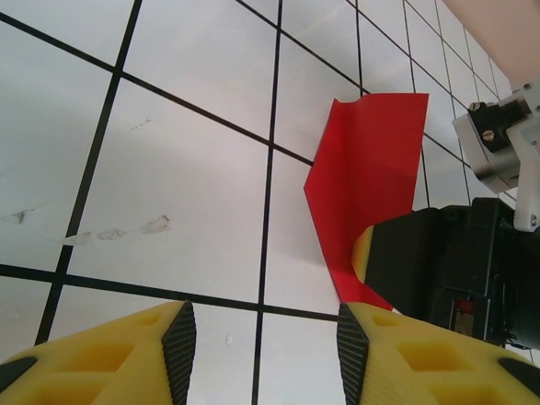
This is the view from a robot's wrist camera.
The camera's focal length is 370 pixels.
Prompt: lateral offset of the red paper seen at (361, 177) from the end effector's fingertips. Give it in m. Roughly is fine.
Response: 0.07 to the right

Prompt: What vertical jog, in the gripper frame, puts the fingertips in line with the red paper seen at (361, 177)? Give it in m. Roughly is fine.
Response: 0.04 down

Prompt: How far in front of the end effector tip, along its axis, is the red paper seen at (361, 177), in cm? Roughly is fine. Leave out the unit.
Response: 17

